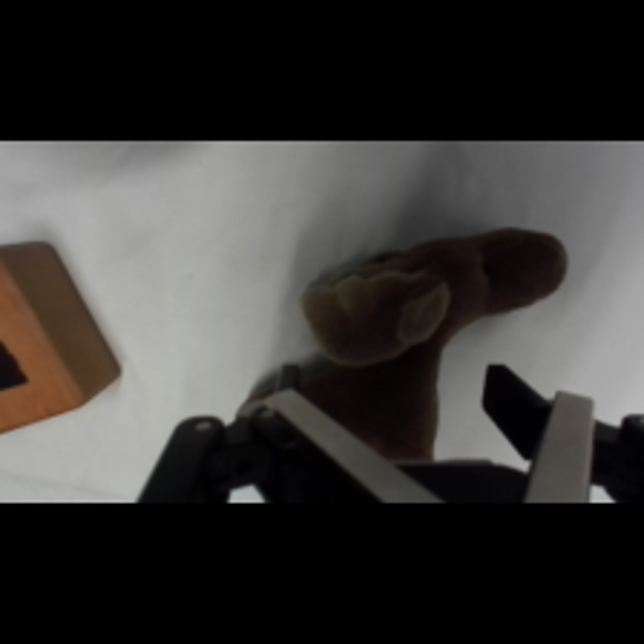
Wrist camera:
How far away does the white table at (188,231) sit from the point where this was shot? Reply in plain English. I'd say 184 millimeters.
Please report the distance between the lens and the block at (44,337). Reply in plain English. Somewhere near 170 millimeters.
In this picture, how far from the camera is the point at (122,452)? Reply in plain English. 222 millimeters.
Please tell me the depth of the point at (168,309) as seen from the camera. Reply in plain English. The camera is 196 millimeters from the point at (168,309).
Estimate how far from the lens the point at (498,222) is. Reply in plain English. About 179 millimeters from the camera.
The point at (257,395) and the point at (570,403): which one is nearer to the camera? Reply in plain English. The point at (570,403) is nearer.
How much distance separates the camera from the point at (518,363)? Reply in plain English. Roughly 199 millimeters from the viewpoint.
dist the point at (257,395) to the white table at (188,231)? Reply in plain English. Just about 100 millimeters.
